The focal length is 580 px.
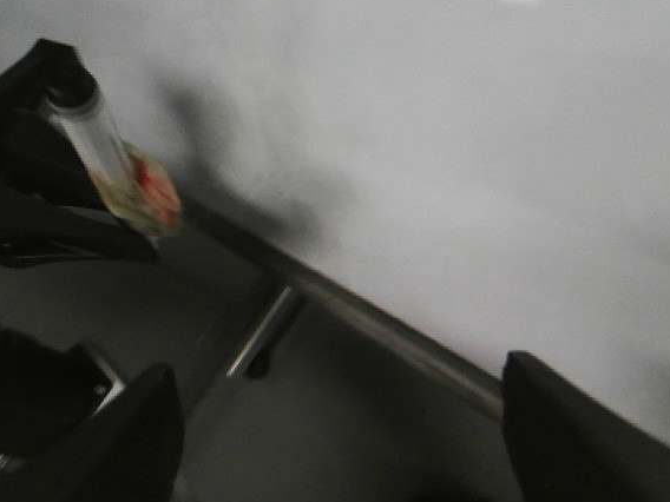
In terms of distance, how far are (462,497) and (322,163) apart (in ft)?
3.104

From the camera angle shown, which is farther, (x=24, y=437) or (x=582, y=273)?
(x=24, y=437)

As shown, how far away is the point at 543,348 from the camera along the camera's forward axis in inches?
8.53

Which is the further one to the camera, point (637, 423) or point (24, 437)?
point (24, 437)

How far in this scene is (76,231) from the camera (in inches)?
9.43

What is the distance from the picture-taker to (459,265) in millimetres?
235

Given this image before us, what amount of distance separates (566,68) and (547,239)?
57mm

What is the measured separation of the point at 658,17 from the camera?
15.0 cm

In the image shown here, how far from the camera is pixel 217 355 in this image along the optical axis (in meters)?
1.482

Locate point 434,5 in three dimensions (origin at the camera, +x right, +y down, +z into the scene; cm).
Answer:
(3.5, -8.6, 20.1)

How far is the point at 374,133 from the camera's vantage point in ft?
0.806

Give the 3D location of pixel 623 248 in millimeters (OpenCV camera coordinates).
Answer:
(89, -1, 179)

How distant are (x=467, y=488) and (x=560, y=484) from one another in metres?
1.062

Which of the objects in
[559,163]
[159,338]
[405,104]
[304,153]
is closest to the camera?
[559,163]

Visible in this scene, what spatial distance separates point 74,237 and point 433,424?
1.013m

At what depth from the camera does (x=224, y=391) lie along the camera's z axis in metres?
1.478

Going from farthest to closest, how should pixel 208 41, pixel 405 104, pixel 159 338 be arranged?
pixel 159 338, pixel 208 41, pixel 405 104

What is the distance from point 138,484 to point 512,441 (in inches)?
2.67

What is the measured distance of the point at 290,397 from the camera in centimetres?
136.0

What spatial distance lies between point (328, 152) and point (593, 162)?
0.129m

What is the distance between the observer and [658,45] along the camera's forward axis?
152 millimetres

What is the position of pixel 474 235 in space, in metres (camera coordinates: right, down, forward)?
(0.054, -0.006, 0.223)

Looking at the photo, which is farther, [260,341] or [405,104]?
[260,341]
